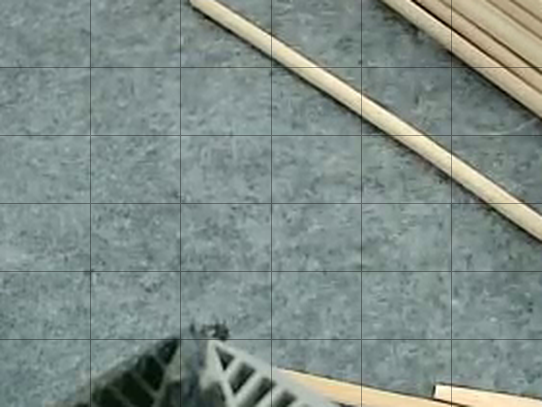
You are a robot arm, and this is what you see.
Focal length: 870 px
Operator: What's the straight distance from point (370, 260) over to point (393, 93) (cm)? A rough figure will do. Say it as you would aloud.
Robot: Six centimetres.
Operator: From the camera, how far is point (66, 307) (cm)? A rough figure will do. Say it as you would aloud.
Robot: Twenty-four centimetres.
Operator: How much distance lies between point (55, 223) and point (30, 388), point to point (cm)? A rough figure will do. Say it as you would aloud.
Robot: Five centimetres.
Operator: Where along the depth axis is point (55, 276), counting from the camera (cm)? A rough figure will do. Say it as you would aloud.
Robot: Twenty-five centimetres.
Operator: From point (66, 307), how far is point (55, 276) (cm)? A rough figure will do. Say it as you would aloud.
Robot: One centimetre.
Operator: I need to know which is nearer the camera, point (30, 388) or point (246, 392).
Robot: Point (246, 392).
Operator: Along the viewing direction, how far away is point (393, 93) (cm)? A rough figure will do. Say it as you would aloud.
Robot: Twenty-eight centimetres.
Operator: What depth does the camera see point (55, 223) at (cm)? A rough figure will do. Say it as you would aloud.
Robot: Twenty-six centimetres.
